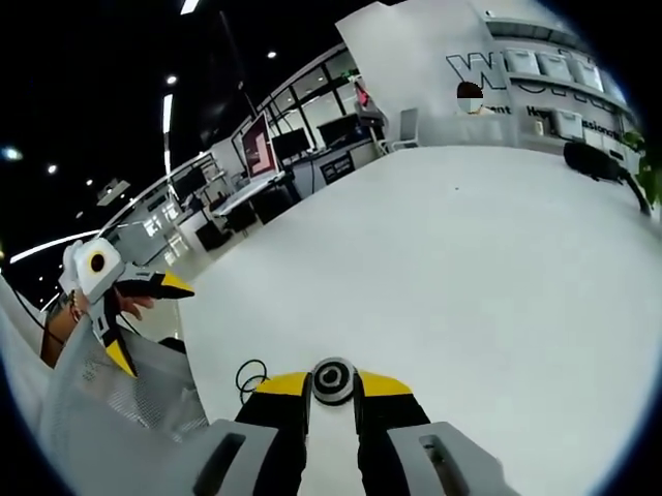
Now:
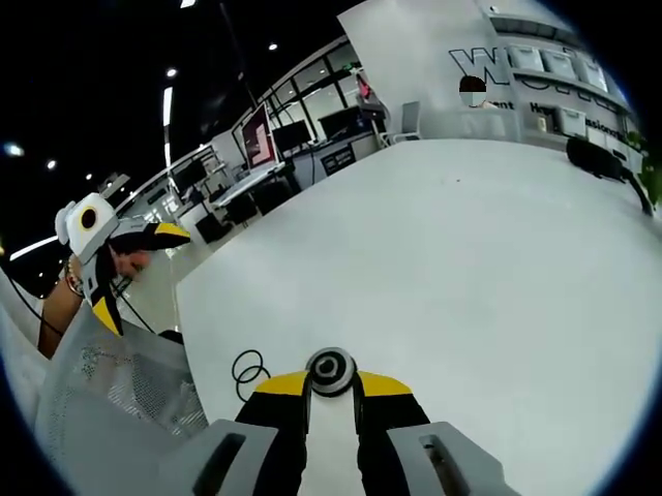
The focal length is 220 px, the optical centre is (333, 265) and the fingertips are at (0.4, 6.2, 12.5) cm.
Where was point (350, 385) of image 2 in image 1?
[352, 394]
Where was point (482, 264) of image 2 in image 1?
[481, 271]
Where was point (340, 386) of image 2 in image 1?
[343, 396]
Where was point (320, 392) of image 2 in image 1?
[323, 400]
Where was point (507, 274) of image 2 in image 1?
[505, 281]
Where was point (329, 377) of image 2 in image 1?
[333, 387]
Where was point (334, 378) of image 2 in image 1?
[338, 388]
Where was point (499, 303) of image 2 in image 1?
[497, 309]
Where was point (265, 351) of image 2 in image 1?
[267, 361]
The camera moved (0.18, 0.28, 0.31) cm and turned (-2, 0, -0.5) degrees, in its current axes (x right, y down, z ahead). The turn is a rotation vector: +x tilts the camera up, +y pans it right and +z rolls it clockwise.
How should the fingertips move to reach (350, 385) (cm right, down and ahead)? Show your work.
Match in image 1: (352, 394)
Lens distortion: too large to triangulate
Estimated depth ≈ 15.5 cm
Right of the camera ≈ 1.4 cm
Down from the camera ≈ 9.5 cm
Offset = (right, down, depth) − fingertips = (1.4, 9.5, 15.5) − (0.4, 6.2, 12.5) = (1.0, 3.3, 3.0) cm
Is that point where the fingertips would close? no
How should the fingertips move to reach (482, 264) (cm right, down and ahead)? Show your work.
Match in image 1: (481, 271)
Lens distortion: too large to triangulate
Estimated depth ≈ 21.2 cm
Right of the camera ≈ 17.3 cm
Down from the camera ≈ -0.2 cm
Offset = (right, down, depth) − fingertips = (17.3, -0.2, 21.2) − (0.4, 6.2, 12.5) = (16.9, -6.4, 8.7) cm
Is that point where the fingertips would close? no
